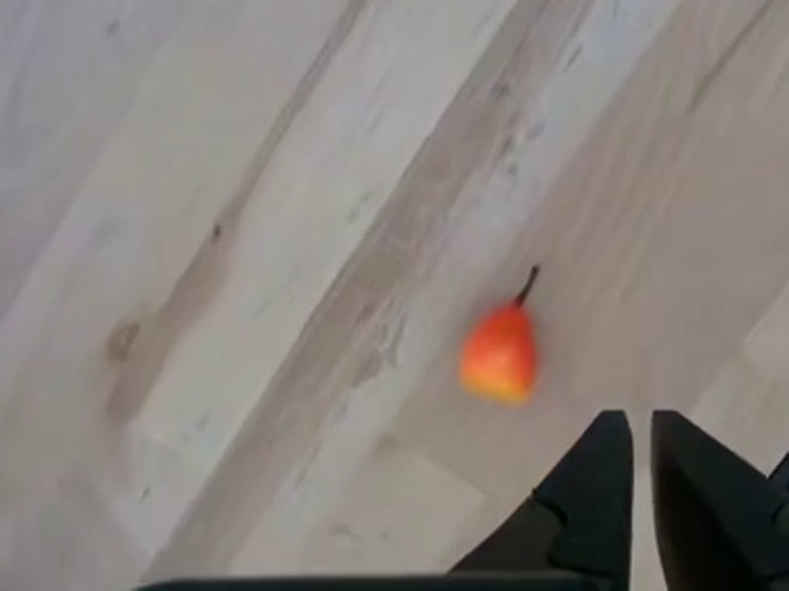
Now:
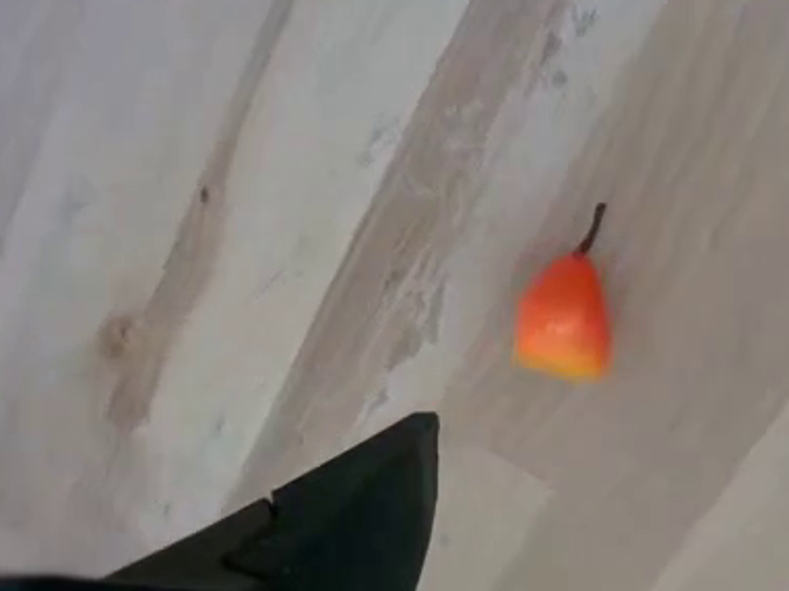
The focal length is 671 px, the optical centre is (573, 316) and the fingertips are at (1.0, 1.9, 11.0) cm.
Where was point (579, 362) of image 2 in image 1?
[509, 389]
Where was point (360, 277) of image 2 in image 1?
[338, 309]
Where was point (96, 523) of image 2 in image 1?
[79, 505]
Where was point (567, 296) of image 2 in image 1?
[504, 335]
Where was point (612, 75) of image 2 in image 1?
[552, 170]
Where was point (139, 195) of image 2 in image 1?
[162, 227]
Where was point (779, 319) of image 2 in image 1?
[669, 365]
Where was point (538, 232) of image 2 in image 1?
[486, 283]
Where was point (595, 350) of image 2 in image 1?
[523, 379]
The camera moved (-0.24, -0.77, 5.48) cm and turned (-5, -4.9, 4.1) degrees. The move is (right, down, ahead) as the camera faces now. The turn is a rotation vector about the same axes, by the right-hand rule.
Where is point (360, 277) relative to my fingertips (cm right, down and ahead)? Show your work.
Match in image 1: (338, 309)
Lens distortion: small
With the camera's turn undone = (338, 309) rotated by (5, 4.9, -4.1) degrees = (398, 266)
Disparity in x = 398 - 360 = 38 px
Pixels from centre = 398 - 573 = -175 px
Depth = (focal length × move right - pixels from centre × move ahead) / disparity = (671 × (-0.24) - (-175) × 5.48) / 38 = (-161.04 - (-959)) / 38 = 797.96 / 38 = 21.0 cm
Right of the camera = (x - centre x) × depth / focal length = (360 - 573) × 21.0 / 671 = -6.7 cm
Down from the camera = (y - centre y) × depth / focal length = (277 - 316) × 21.0 / 671 = -1.2 cm
Offset = (right, down, depth) - fingertips = (-6.7, -1.2, 21.0) - (1.0, 1.9, 11.0) = (-7.7, -3.1, 10.0) cm
Would closing now pinch that exact spot? no
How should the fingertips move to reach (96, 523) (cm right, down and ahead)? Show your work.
Match in image 1: (79, 505)
Lens distortion: small
With the camera's turn undone = (79, 505) rotated by (5, 4.9, -4.1) degrees = (183, 465)
Disparity in x = 183 - 96 = 87 px
Pixels from centre = 183 - 573 = -390 px
Depth = (focal length × move right - pixels from centre × move ahead) / disparity = (671 × (-0.24) - (-390) × 5.48) / 87 = (-161.04 - (-2137.2)) / 87 = 1976.16 / 87 = 22.7 cm
Right of the camera ≈ -16.4 cm
Down from the camera ≈ 7.1 cm
Offset = (right, down, depth) - fingertips = (-16.4, 7.1, 22.7) - (1.0, 1.9, 11.0) = (-17.4, 5.2, 11.7) cm
Would closing now pinch that exact spot? no
